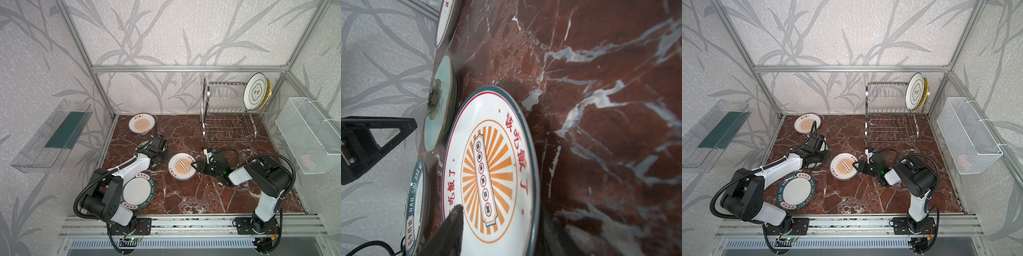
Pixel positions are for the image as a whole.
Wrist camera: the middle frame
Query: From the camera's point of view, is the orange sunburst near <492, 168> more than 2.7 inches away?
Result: Yep.
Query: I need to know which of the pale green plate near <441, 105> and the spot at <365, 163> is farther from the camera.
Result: The pale green plate near <441, 105> is the farther one.
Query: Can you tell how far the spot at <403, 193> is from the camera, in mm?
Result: Around 573 millimetres.
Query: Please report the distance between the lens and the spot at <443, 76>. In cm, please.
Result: It's about 33.1 centimetres away.
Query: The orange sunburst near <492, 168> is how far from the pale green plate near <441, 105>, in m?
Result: My estimate is 0.251 metres.
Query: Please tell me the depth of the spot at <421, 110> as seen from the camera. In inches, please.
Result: Estimated at 23.4 inches.
